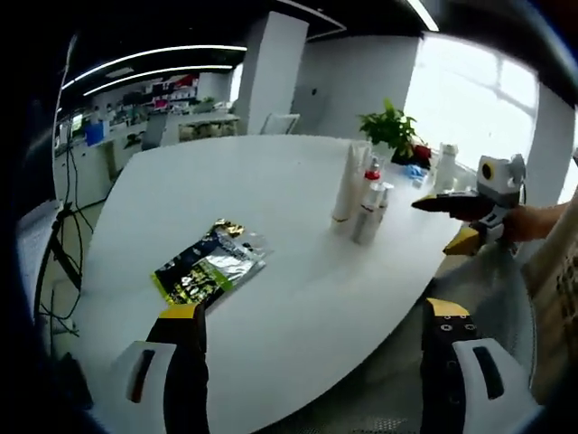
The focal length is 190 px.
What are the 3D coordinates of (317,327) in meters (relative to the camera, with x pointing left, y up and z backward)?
(-0.012, -0.134, -0.217)

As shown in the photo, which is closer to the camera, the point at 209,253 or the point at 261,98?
the point at 209,253

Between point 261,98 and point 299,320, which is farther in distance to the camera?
point 261,98

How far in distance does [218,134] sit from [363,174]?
12.195 feet

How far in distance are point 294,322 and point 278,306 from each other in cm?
3.2

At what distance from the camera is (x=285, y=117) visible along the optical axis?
122.6 cm

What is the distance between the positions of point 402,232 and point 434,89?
2.366 meters

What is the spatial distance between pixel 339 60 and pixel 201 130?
2901mm

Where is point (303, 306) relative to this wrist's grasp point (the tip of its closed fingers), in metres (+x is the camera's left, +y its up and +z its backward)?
(0.003, -0.063, -0.117)

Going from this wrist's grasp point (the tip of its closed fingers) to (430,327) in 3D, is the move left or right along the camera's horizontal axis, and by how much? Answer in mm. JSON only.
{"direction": "right", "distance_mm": 64}

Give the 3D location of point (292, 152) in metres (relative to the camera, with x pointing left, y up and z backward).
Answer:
(0.072, 0.321, -0.841)

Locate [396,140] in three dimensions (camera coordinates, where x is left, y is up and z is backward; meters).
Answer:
(-0.491, 0.453, -0.916)

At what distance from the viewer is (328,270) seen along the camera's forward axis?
301mm

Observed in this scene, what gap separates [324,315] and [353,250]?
0.150m

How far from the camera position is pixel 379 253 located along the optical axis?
0.356m

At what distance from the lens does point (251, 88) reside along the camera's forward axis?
208.5cm

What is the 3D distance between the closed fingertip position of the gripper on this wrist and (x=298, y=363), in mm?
120

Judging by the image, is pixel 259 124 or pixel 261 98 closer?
pixel 261 98

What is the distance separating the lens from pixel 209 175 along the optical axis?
517mm

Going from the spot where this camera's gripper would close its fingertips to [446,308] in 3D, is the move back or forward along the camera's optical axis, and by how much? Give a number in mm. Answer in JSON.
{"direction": "back", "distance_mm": 48}

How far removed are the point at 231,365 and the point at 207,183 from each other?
0.456 meters

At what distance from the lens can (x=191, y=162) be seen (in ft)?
1.946

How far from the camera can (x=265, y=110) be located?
2404 mm

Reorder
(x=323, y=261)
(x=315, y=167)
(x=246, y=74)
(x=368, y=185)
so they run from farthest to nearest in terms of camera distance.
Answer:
(x=246, y=74) → (x=315, y=167) → (x=368, y=185) → (x=323, y=261)

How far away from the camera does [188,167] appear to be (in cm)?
55.0

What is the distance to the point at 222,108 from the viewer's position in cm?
364.9

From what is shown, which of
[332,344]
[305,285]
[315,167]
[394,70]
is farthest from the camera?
[394,70]
